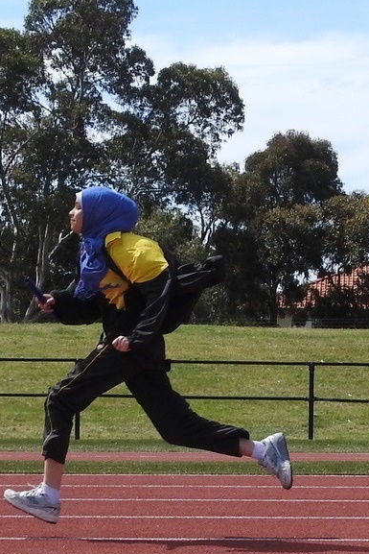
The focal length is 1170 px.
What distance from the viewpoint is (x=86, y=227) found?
686cm

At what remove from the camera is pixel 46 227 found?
47059 mm

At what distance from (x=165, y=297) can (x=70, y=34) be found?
44341 mm

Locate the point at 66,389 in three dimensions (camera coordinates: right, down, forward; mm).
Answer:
(-688, 654, 6860)

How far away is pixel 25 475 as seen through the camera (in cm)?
1081

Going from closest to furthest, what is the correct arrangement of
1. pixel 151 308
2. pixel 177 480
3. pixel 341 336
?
1. pixel 151 308
2. pixel 177 480
3. pixel 341 336

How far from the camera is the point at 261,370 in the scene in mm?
29348

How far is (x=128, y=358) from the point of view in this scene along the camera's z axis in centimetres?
682

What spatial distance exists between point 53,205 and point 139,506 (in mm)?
36957

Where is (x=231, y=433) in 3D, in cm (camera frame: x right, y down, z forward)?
(28, 92, 697)

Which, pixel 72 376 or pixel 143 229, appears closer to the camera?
pixel 72 376

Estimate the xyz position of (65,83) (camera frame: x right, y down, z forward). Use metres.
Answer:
(-5.02, -8.17, 49.34)

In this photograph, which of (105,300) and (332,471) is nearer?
(105,300)

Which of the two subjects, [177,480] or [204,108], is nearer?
[177,480]

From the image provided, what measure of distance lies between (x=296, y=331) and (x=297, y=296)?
877 inches

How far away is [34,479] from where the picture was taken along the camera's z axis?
34.6ft

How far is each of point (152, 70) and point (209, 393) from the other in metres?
27.3

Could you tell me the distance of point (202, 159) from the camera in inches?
1989

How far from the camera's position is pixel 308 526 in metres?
7.62

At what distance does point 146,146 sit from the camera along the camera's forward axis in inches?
1943

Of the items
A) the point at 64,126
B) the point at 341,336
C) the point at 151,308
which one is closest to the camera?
the point at 151,308

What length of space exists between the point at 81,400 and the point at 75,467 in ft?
15.2

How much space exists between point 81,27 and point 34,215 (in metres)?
9.00
